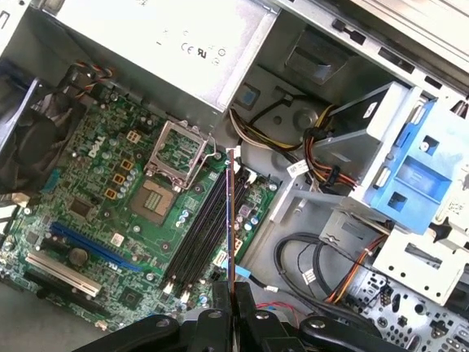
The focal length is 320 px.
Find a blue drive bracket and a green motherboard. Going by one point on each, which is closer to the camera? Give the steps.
Blue drive bracket: pixel (418, 170), depth ≈ 22.0 cm
Green motherboard: pixel (98, 193), depth ≈ 36.0 cm
Comparison: 22.0 < 36.0
Closer: blue drive bracket
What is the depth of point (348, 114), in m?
0.278
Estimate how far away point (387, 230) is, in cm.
27.4
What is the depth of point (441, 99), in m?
0.215
